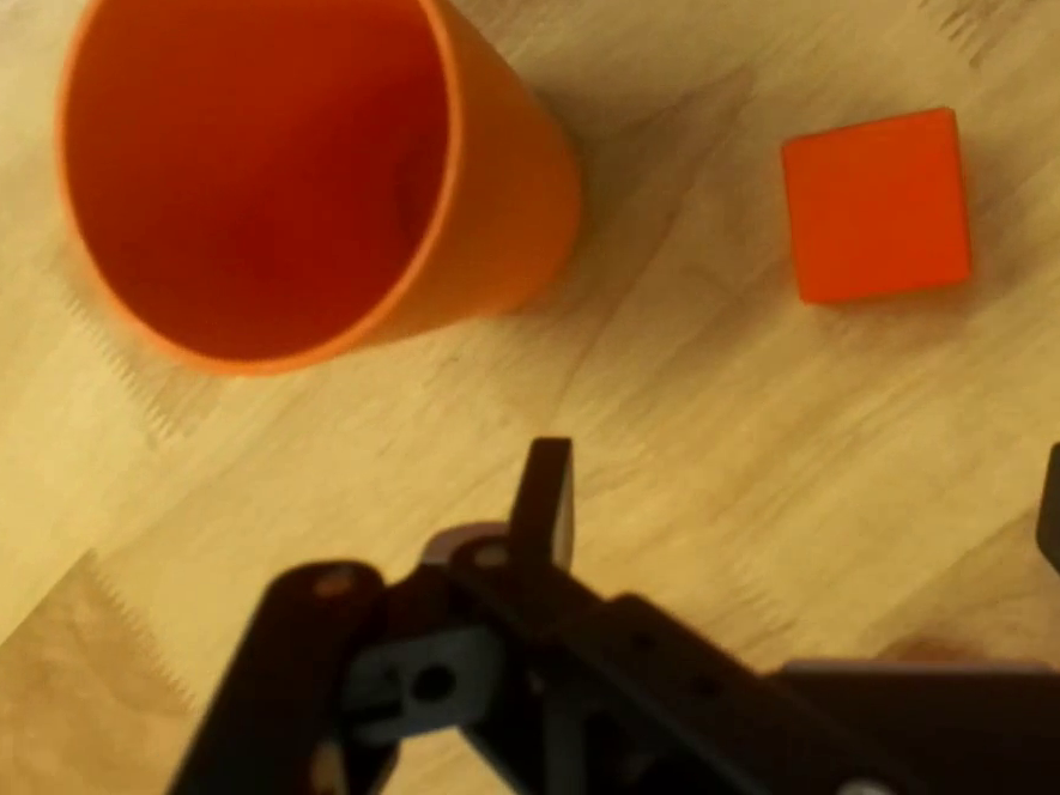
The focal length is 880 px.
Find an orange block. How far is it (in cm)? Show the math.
Position in the image: (874, 174)
Opposite edges: (790, 220), (963, 193)
Apparent size = sqrt((963 - 790)^2 + (220 - 193)^2) = 175 px
Physical size: about 3.1 cm
Distance from the camera = focal length * physical size / apparent size = 880 * 3.1 / 175 = 15.6 cm
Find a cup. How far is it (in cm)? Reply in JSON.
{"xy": [321, 174], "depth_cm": 19.0}
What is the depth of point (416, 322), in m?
0.152
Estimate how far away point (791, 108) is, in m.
0.198
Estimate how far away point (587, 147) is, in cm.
21.2
